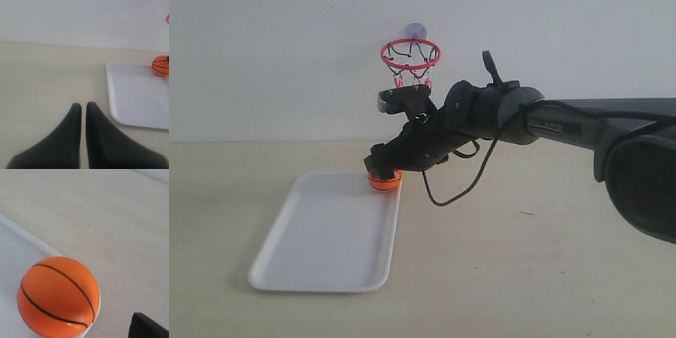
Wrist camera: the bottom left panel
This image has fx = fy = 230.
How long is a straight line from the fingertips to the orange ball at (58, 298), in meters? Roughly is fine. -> Something like 0.03 metres.
